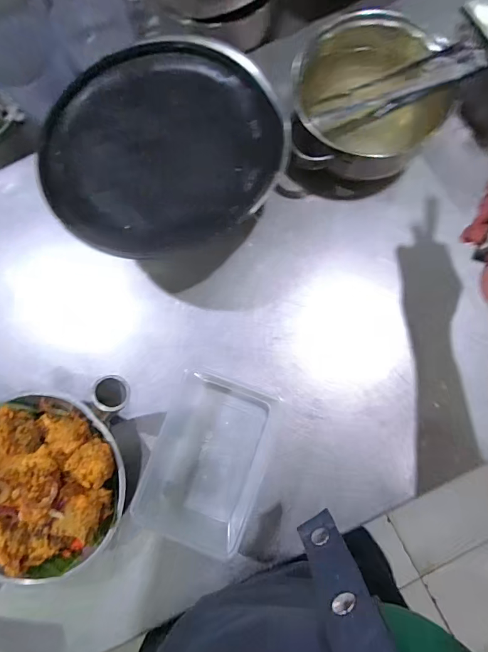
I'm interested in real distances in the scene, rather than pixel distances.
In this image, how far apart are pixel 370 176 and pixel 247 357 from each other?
277 millimetres

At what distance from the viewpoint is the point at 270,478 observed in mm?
442

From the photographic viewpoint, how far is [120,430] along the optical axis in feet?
1.545

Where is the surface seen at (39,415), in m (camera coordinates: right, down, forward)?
(-0.242, 0.106, 0.450)

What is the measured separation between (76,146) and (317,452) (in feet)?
1.442

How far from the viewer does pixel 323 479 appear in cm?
44.5

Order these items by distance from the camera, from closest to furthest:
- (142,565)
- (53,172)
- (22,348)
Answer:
(53,172) → (142,565) → (22,348)

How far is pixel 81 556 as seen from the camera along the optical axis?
418 millimetres

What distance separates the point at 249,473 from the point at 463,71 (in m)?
0.512

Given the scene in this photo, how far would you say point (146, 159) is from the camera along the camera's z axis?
1.373ft

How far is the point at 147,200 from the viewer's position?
413mm

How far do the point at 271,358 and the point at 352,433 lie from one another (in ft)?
0.428

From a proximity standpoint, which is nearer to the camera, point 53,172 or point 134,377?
point 53,172

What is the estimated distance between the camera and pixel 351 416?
1.505 ft

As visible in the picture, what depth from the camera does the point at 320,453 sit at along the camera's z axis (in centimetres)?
45.2

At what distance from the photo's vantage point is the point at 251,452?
17.72 inches

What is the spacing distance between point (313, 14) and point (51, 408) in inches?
27.61

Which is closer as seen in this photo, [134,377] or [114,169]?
[114,169]

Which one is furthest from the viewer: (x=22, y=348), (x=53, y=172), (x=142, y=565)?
(x=22, y=348)

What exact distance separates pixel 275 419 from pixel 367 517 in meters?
0.151

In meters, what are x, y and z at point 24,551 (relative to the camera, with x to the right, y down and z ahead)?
(-0.238, 0.245, 0.414)

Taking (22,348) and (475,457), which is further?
(22,348)

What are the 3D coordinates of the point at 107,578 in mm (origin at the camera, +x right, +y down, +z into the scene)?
(-161, 297, 448)
